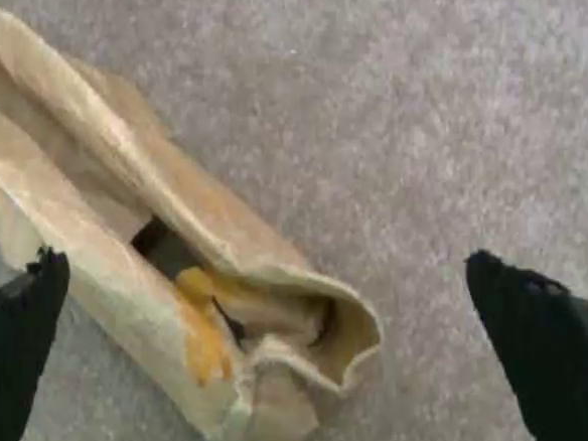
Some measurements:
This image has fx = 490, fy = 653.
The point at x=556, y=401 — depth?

9.7 cm

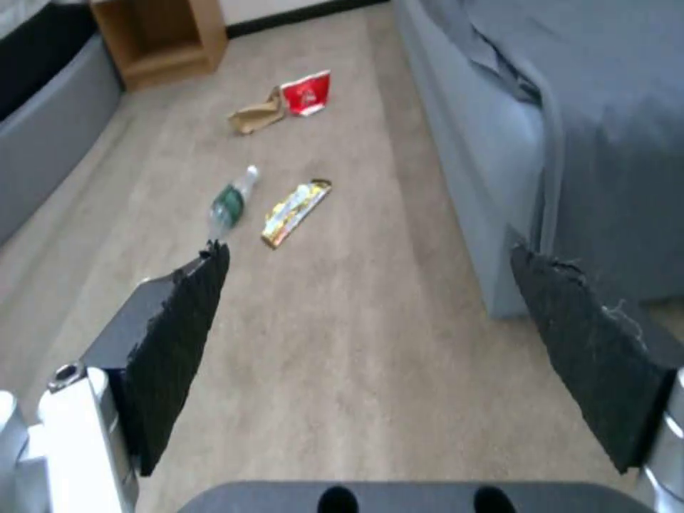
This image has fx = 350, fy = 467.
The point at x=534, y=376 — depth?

54.4 cm

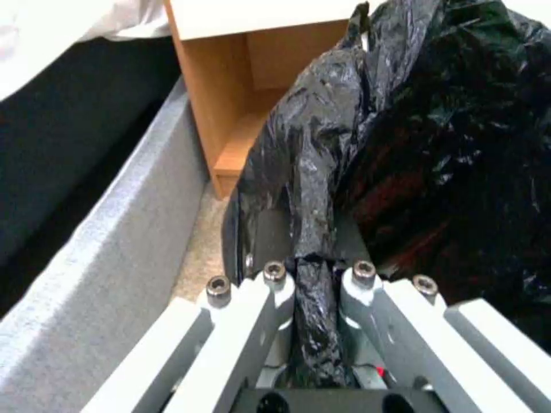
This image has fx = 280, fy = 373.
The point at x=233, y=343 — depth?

7.0 cm

